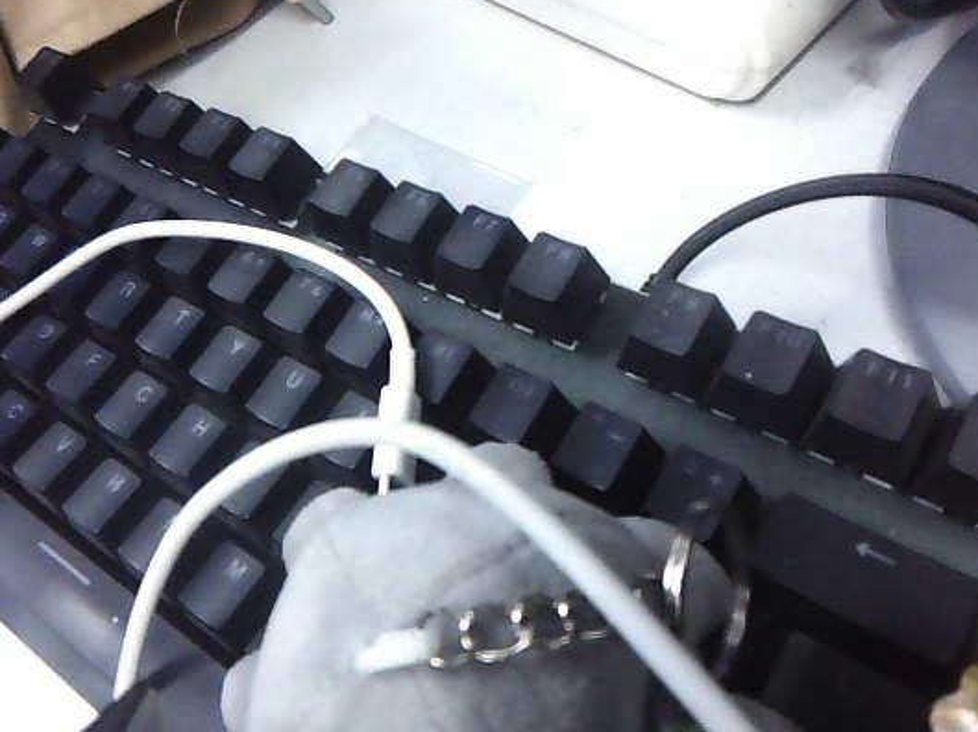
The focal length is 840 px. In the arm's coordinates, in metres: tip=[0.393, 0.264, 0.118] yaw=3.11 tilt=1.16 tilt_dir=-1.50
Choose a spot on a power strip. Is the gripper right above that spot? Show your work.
Power strip: at (709, 2)
Where the gripper would land: (405, 686)
Offset right in the picture ~ 0.056 m
Offset up in the picture ~ 0.185 m
Picture right, in the arm's axes = (cos(yaw), sin(yaw)) = (cos(3.11), sin(3.11)) = (-1.000, 0.032)
Picture up, in the arm's axes = (-sin(yaw), cos(yaw)) = (-0.032, -1.000)
Move = offset right * picture right + offset up * picture up = 0.056 * (-1.000, 0.032) + 0.185 * (-0.032, -1.000) = (-0.062, -0.183) m
New position = tip + move = (0.393, 0.264) + (-0.062, -0.183) = (0.331, 0.081) m
Length of the move = sqrt((-0.062)**2 + (-0.183)**2) = 0.193 m
Lined up (within 0.02 m)? 0.193 >= 0.02, so no
